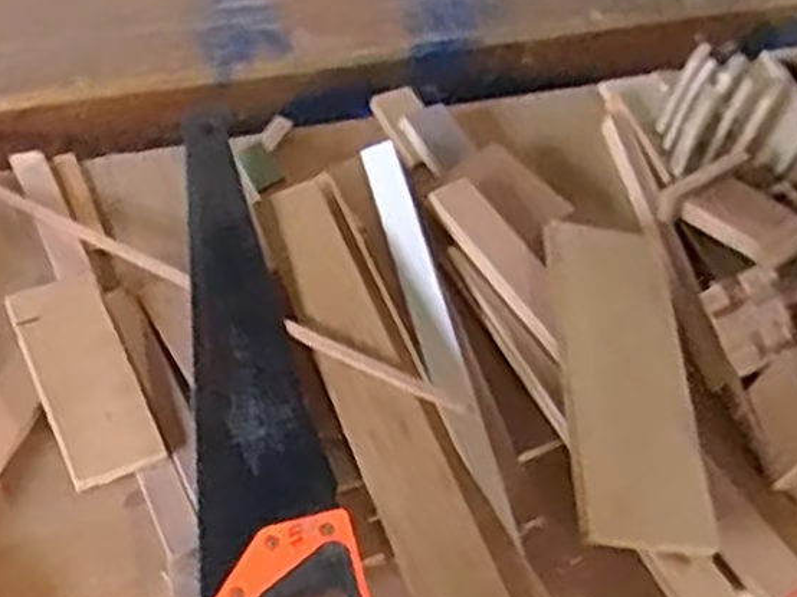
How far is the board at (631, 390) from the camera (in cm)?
78.9
